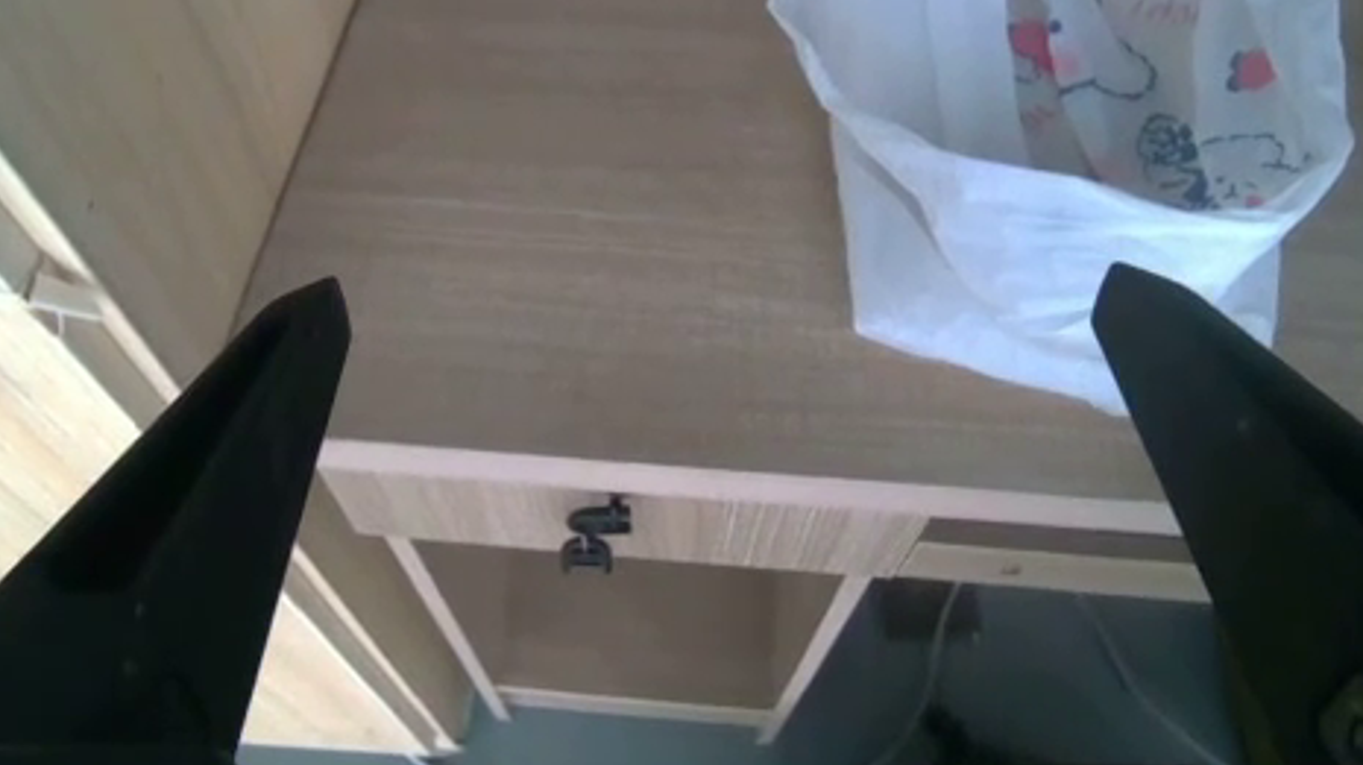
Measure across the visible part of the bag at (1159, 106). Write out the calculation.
Real span ≈ 19.9 cm
Edge pixels: (822, 106), (1346, 106)
Apparent span = 1346 - 822 = 524 px
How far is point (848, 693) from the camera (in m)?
1.001
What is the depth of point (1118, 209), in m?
0.329
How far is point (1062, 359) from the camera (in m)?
0.358
